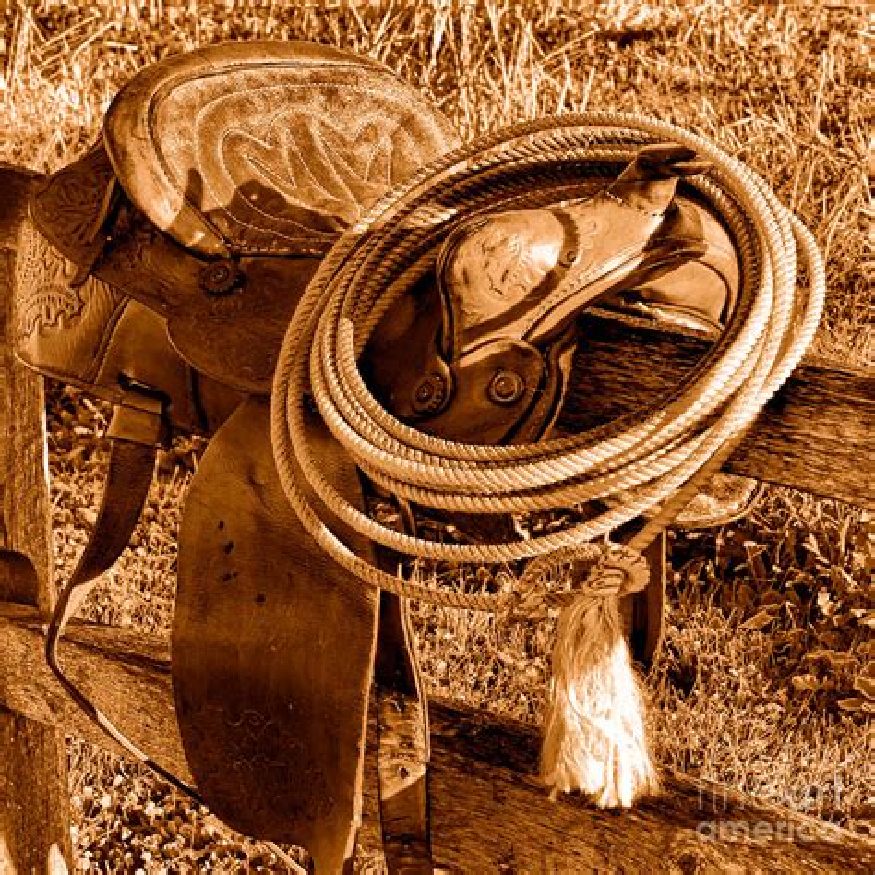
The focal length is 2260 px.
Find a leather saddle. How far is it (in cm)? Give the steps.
Position in the image: (202, 359)
Opposite edges: (318, 48), (318, 868)
Size in pixels = 868 − 48 = 820 px
Real size ≈ 71.0 cm
Depth = focal length × real size ÷ size in pixels = 2260 × 71.0 ÷ 820 = 195.7 cm
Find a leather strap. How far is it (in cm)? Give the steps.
Position in the image: (113, 539)
Opposite edges: (95, 720), (131, 388)
Size in pixels = √((131 − 95)² + (720 − 388)²) = 334 px
Real size ≈ 32.7 cm
Depth = focal length × real size ÷ size in pixels = 2260 × 32.7 ÷ 334 = 221.3 cm
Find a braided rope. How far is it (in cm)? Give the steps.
Position in the image: (549, 467)
Opposite edges: (277, 467), (809, 240)
Size in pixels = √((809 − 277)² + (467 − 240)²) = 578 px
Real size ≈ 44.1 cm
Depth = focal length × real size ÷ size in pixels = 2260 × 44.1 ÷ 578 = 172.4 cm
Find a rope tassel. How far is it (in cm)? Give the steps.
Position in the image: (599, 695)
Opposite edges: (597, 803), (613, 549)
Size in pixels = √((613 − 597)² + (803 − 549)²) = 255 px
Real size ≈ 20.3 cm
Depth = focal length × real size ÷ size in pixels = 2260 × 20.3 ÷ 255 = 179.9 cm
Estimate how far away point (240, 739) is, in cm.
197.5
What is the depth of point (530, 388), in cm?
171.9
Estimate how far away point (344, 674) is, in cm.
187.2
